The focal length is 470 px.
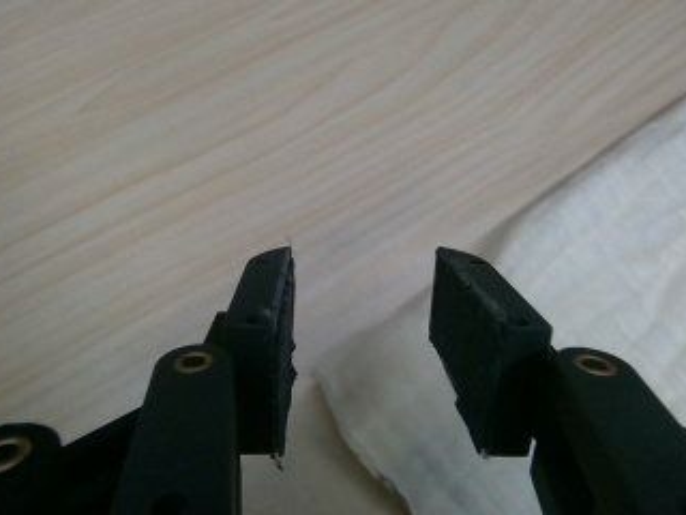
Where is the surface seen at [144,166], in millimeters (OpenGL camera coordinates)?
(-78, 36, -178)

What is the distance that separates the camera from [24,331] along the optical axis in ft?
0.48

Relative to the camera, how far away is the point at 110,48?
8.35 inches

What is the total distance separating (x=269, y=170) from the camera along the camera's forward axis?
0.18 metres

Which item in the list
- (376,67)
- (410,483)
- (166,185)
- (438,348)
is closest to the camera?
(438,348)

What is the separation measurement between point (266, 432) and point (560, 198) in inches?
5.46

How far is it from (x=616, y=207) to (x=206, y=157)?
152 millimetres

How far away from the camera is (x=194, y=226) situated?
0.541ft

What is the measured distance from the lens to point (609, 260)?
15.7 centimetres

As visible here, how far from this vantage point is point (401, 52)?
8.17 inches

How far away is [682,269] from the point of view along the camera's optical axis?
156 millimetres

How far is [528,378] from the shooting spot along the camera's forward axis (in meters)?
0.08

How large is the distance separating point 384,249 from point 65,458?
11.7 centimetres

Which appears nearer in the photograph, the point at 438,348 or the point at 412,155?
the point at 438,348

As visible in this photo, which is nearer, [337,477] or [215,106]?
[337,477]

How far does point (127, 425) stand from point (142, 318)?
9.1 cm

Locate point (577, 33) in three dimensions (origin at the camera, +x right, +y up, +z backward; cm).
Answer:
(10.6, 10.1, -21.3)

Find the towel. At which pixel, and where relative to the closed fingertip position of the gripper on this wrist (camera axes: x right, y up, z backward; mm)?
(644, 267), offset (93, 3, -43)
